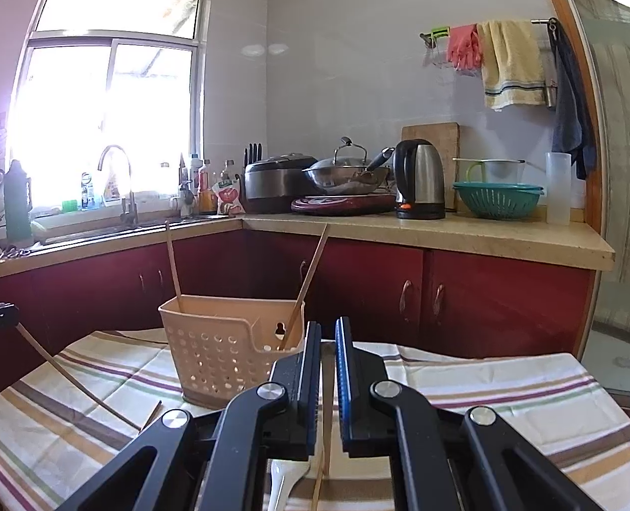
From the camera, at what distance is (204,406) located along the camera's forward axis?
0.370 metres

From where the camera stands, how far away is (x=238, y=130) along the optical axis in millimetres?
1684

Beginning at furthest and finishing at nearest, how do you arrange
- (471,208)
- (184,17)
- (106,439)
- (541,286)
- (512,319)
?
(184,17) > (471,208) > (512,319) > (541,286) > (106,439)

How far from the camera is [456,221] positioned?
751mm

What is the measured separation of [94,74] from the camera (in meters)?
1.089

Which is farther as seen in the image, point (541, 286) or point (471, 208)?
point (471, 208)

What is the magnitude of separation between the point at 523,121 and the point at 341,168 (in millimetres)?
702

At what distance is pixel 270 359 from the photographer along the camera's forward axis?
0.335 meters

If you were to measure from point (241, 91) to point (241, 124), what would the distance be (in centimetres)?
22.1

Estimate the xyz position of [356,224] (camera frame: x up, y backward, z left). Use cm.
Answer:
(7.7, -75.3, -10.1)

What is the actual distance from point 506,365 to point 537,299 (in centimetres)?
18.0

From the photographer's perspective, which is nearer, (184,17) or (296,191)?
(296,191)

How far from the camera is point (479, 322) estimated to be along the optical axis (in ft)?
1.946

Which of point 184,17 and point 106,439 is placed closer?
point 106,439

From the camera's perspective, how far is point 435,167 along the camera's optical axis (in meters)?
0.791

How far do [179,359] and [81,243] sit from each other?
630 mm

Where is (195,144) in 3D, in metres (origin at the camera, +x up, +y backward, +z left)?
(0.632, -1.580, 0.688)

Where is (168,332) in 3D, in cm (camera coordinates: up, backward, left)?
(-10.0, -35.8, 19.0)

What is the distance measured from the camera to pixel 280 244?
993 mm

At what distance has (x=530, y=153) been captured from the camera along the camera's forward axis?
33.26 inches

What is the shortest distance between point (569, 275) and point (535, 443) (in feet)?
1.118

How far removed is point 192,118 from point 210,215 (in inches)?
28.46

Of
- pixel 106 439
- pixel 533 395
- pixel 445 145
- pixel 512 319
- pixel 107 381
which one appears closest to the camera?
pixel 106 439
